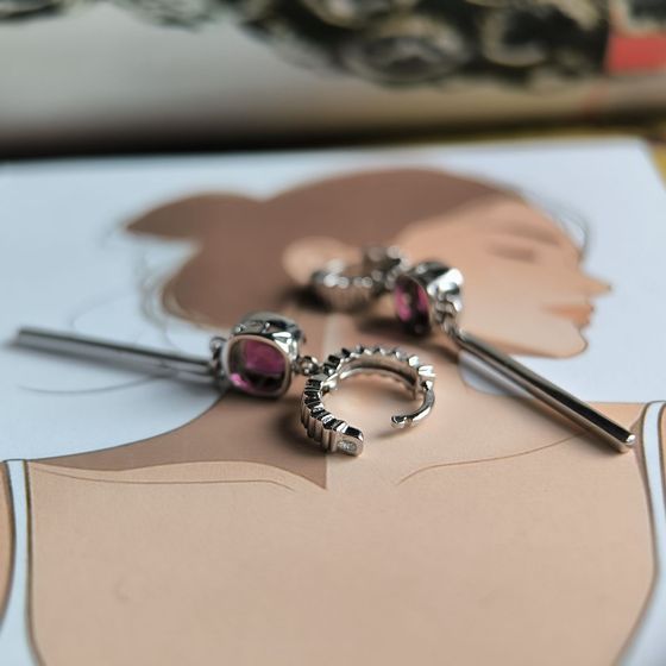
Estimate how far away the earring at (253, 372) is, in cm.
7.0
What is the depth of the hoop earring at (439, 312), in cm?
8.1
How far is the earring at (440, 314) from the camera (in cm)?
8.1
